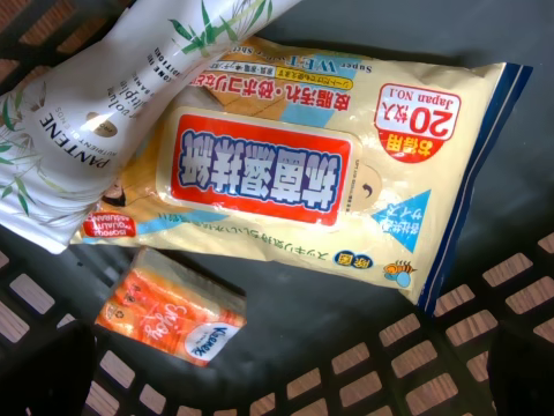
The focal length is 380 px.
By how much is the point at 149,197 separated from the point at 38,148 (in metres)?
0.06

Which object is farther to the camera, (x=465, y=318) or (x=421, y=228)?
(x=465, y=318)

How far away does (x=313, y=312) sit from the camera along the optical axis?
0.25m

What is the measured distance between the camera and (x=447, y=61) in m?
0.20

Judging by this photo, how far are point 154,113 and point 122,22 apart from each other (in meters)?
0.04

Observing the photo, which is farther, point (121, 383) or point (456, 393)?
point (121, 383)

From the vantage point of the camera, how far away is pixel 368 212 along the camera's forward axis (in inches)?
7.07

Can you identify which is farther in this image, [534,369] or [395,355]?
[395,355]

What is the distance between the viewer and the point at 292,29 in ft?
0.64

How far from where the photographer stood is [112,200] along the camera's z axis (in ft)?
0.65

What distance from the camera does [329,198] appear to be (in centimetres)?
17.9

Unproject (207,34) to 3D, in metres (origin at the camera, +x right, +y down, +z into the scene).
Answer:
(-0.025, -0.061, 0.133)

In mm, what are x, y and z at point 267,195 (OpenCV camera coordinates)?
(-5, -6, 181)

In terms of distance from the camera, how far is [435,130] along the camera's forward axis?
169 mm

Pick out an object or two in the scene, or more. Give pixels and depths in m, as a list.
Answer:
- yellow wipes pack (319, 173): 0.176 m
- white leaf-printed pouch (89, 105): 0.139 m
- small orange tissue pack (171, 314): 0.215 m

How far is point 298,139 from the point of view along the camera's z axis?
17.3 cm

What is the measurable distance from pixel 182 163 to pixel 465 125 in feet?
0.44

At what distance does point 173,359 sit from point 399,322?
0.16 metres
